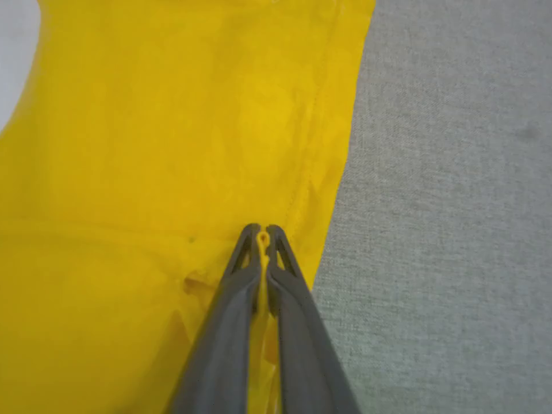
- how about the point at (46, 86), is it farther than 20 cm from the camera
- No.
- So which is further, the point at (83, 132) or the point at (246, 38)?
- Farther: the point at (246, 38)
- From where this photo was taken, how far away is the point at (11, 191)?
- That's 10 cm.
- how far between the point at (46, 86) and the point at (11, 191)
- approx 5 cm
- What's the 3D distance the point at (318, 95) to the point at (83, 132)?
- Best guess: 10 cm.
